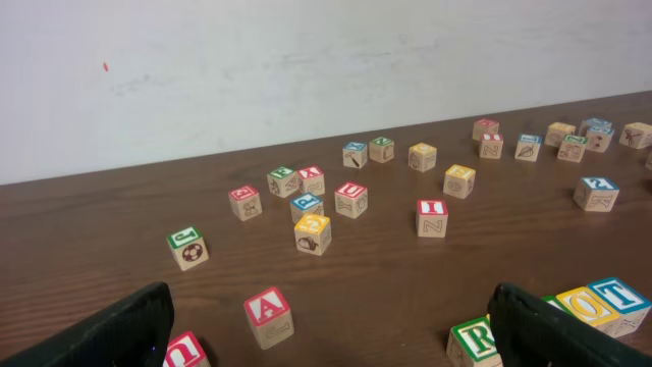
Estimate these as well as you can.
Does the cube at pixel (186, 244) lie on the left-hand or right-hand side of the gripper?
left
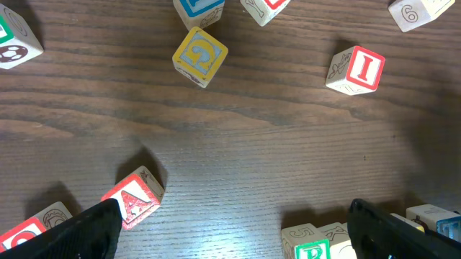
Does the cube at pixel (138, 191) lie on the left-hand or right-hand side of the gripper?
left
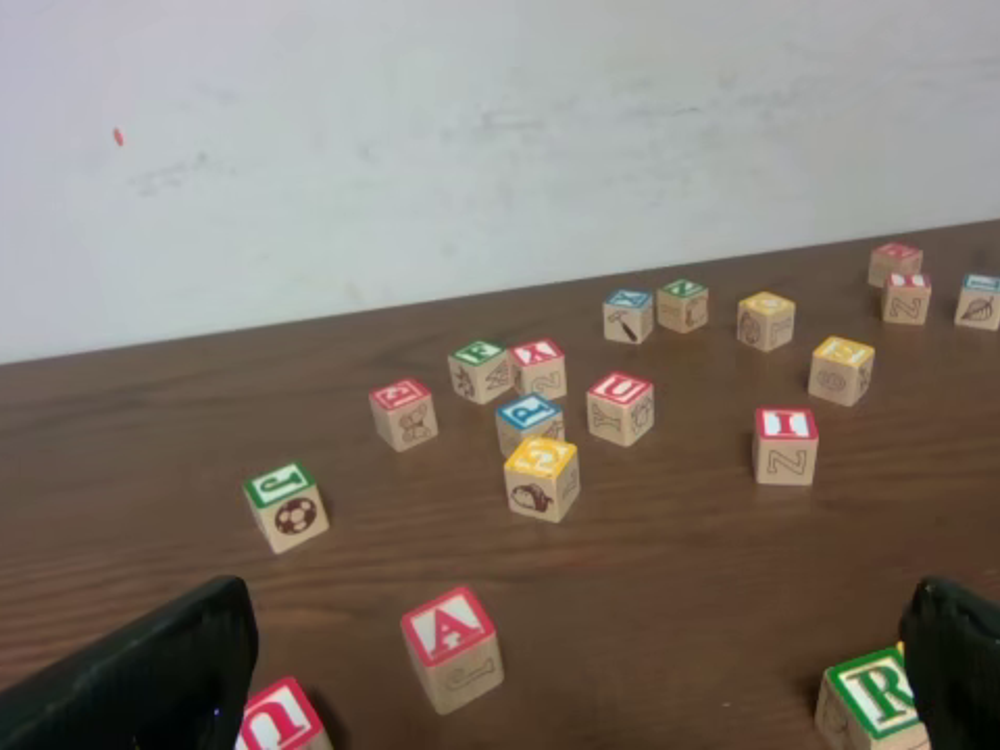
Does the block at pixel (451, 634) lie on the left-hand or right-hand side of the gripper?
left
